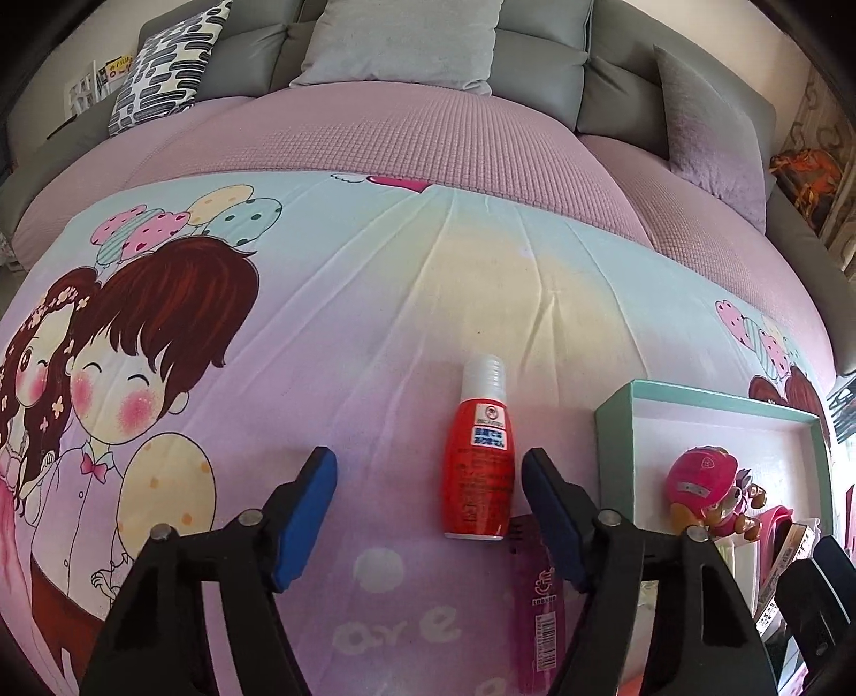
**What's the grasp width for the white cap?**
0.7 inches.

**How far is the white cap from me, looking through this camera?**
5.2 inches.

**Tell which is farther away: the pink tube or the teal-rimmed box.**
The teal-rimmed box.

